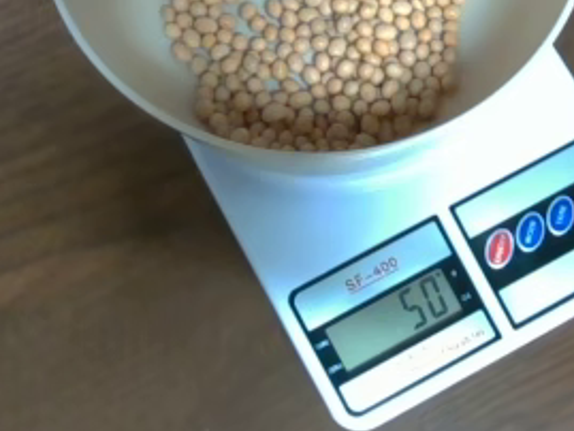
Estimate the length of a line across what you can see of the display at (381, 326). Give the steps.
Physical size ≈ 5.0 cm
Edges: (337, 350), (450, 290)
Size in pixels = √((450 - 337)² + (350 - 290)²) = 128 px
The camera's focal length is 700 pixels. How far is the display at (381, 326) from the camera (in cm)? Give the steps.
Depth = focal length × physical size / size in pixels = 700 × 5.0 / 128 = 27.3 cm
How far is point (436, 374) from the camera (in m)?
0.271
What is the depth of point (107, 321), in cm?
28.9
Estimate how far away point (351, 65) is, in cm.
25.5
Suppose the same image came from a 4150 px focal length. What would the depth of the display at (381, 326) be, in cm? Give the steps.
Depth = focal length × physical size / size in pixels = 4150 × 5.0 / 128 = 162.1 cm
